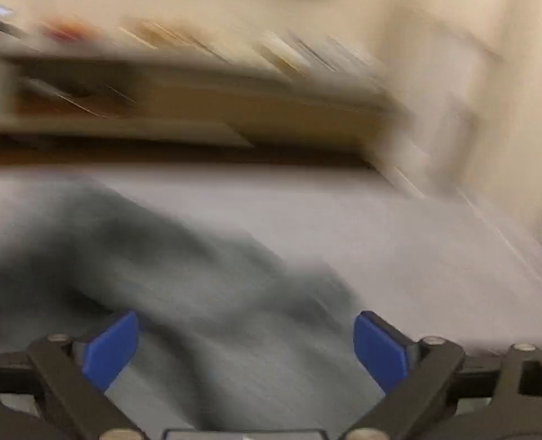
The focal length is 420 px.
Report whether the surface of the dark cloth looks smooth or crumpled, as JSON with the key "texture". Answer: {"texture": "crumpled"}
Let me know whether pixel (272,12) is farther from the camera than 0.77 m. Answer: yep
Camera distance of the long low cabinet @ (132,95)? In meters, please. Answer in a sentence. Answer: The distance from the camera to the long low cabinet @ (132,95) comes out to 1.47 m.
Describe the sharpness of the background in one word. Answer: Blurry
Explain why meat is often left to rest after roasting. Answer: Resting lets the juices settle back through the meat, so less is lost when it is carved.
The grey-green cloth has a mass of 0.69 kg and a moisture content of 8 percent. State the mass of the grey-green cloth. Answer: The grey-green cloth has a mass of 0.69 kg.
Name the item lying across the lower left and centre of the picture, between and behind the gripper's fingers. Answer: It is a crumpled piece of dark grey-green fabric.
